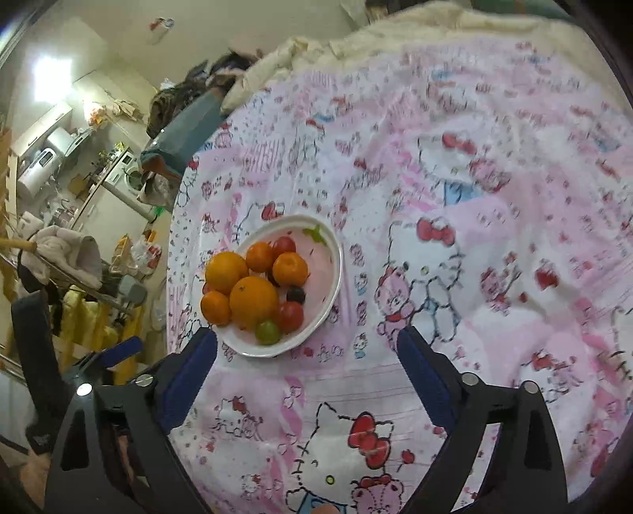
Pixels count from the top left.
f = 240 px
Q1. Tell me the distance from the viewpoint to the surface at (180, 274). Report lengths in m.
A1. approx. 0.460 metres

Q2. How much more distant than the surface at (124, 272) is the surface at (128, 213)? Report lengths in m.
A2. approx. 0.412 metres

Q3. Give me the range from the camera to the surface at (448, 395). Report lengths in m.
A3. approx. 0.061 metres

